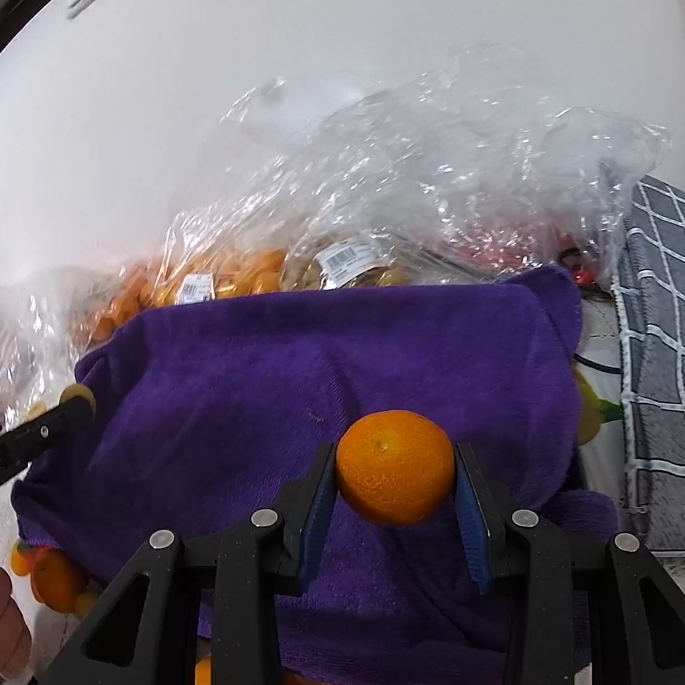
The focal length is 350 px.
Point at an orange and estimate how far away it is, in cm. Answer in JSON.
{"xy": [395, 459], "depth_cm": 10.1}
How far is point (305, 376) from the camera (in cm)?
21.7
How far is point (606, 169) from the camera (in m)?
0.17
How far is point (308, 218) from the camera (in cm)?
29.5
